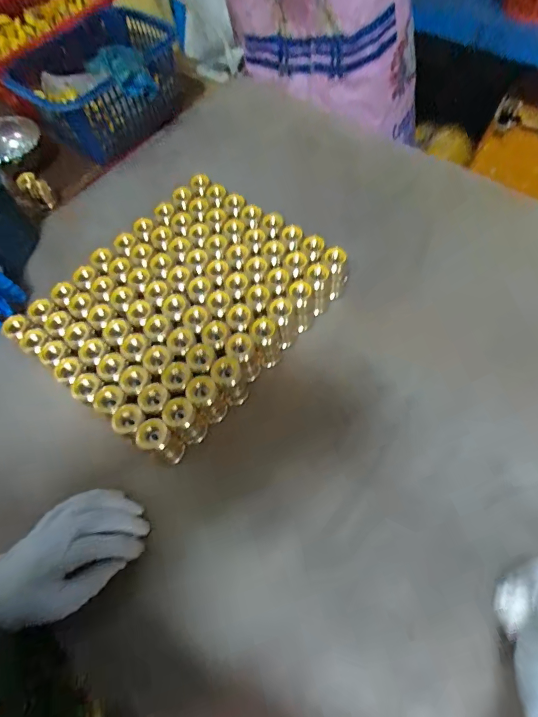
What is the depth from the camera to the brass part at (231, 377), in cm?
43.9
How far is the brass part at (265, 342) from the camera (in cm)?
45.7
